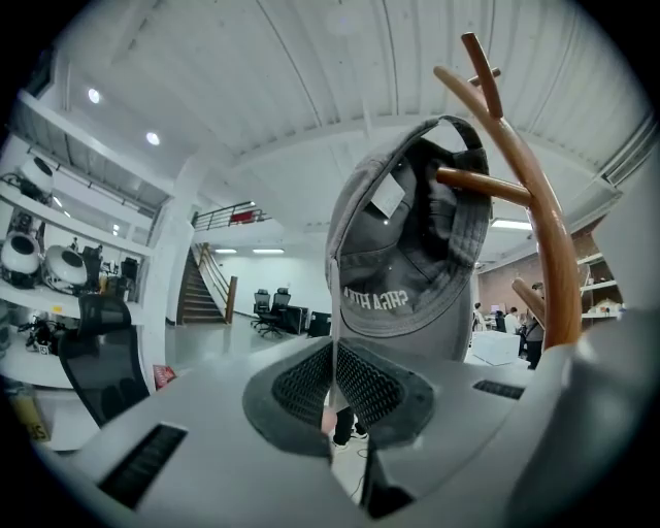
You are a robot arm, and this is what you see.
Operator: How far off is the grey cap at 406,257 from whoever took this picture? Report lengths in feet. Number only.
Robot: 0.5
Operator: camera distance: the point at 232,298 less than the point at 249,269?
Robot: Yes
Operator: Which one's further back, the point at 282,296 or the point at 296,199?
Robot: point at 282,296
